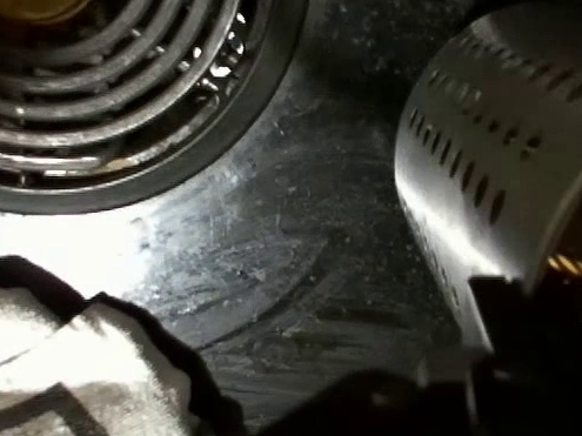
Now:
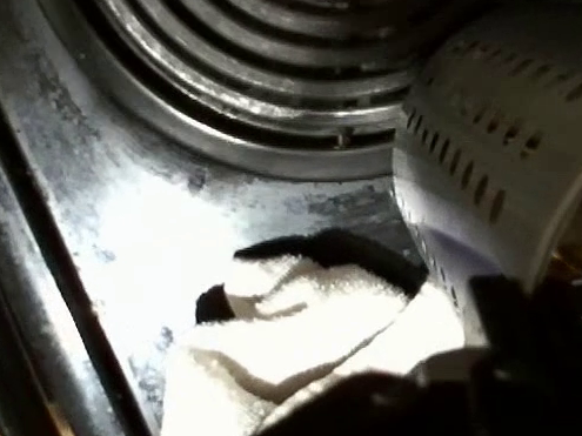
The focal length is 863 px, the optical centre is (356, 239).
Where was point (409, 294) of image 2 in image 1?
[61, 323]
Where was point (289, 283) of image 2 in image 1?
out of view
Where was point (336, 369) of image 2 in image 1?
out of view
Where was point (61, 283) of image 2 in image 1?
out of view
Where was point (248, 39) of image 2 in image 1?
out of view
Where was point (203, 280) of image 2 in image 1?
out of view
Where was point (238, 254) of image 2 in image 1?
out of view
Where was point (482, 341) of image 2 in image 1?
on the gripper
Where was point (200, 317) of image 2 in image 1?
out of view
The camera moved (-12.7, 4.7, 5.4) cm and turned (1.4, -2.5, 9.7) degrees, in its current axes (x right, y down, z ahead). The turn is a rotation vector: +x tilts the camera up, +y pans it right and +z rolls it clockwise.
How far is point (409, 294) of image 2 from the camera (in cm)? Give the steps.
In image 1: (61, 323)
Lens distortion: small
With the camera's turn undone = (61, 323) rotated by (-1.4, 2.5, -9.7) degrees = (121, 388)
Parallax in x = 121 - 409 = -288 px
Pixels from centre = 121 - 356 = -235 px
Depth = (focal length * move right - pixels from centre * move ahead) / parallax = (863 * (-12.7) - (-235) * 5.4) / (-288) = (-10960.1 - (-1269)) / (-288) = -9691.1 / (-288) = 33.6 cm
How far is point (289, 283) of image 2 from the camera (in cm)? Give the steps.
In image 1: out of view, so can't triangulate
Depth by eye: about 32.0 cm
